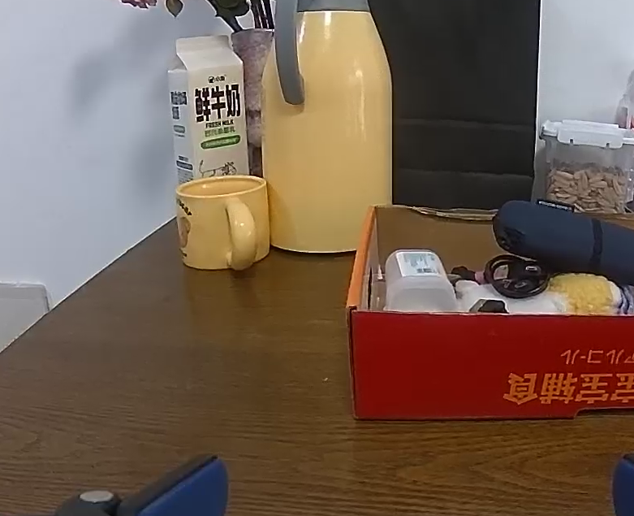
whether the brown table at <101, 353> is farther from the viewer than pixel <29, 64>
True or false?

false

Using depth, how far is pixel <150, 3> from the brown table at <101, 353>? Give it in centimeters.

39.6cm

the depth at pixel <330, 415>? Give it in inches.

14.0in

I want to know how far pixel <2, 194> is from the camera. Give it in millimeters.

1002mm

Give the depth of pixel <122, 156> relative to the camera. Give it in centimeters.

92.8cm

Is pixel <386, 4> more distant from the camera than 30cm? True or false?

true

